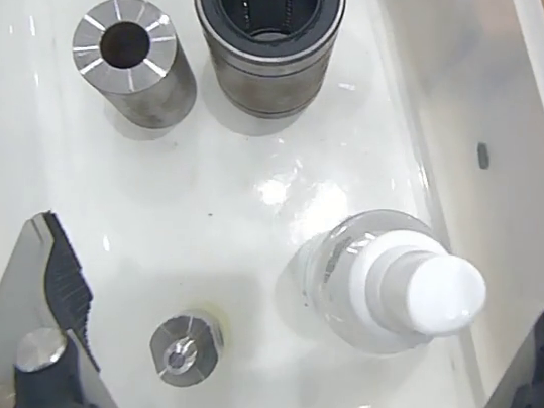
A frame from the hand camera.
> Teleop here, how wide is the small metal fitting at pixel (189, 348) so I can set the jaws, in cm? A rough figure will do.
2
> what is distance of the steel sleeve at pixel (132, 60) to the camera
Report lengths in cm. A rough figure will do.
18
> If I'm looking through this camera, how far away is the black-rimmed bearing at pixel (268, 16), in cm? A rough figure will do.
21
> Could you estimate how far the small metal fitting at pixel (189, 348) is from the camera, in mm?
163
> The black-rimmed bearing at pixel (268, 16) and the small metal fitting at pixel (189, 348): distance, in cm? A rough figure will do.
14
